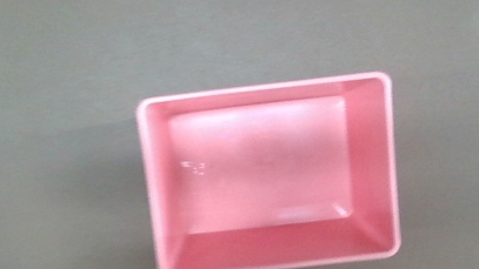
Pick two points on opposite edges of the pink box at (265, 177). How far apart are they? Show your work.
Physical size ≈ 14.6 cm
Edge pixels: (148, 190), (395, 163)
Size in pixels = √((395 - 148)² + (190 - 163)²) = 248 px
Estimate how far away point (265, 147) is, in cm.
33.5
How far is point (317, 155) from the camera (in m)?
0.34
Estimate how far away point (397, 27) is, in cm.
32.2
